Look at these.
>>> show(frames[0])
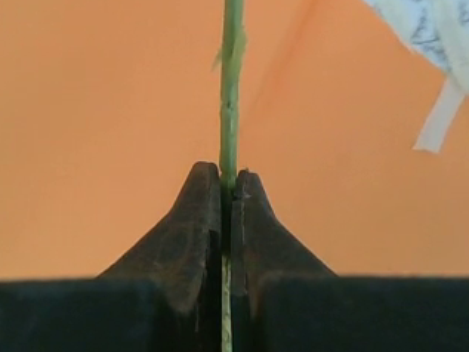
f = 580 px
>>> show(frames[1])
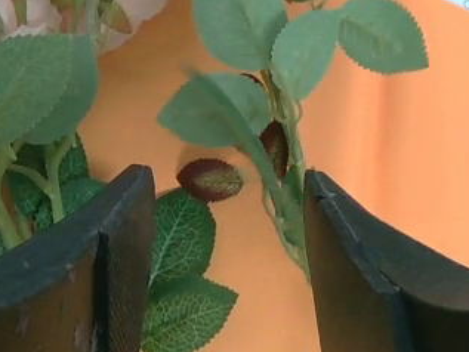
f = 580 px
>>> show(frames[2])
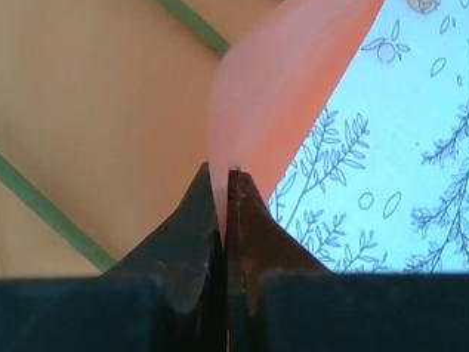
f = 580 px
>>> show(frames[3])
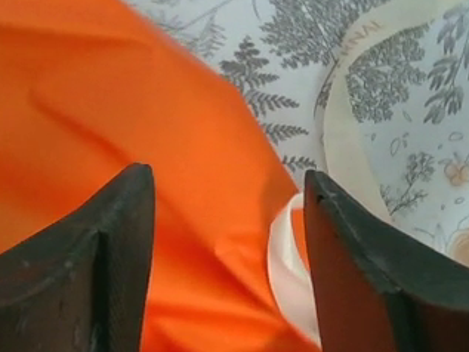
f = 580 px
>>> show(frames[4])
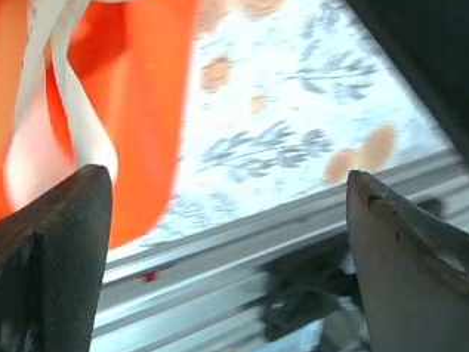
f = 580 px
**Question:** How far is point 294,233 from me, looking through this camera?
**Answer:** 41.2 centimetres

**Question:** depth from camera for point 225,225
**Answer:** 36.1 centimetres

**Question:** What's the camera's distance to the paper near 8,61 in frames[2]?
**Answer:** 17.2 centimetres

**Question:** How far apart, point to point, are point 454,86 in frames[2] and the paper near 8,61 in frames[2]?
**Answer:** 16.4 centimetres

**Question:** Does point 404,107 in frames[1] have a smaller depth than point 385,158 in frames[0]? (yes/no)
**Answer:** yes

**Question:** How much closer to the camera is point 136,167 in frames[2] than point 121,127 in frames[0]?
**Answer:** 17.9 centimetres

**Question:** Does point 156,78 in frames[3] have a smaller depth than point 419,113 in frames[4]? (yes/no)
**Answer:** yes

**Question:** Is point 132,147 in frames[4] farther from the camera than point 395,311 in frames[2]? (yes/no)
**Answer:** yes

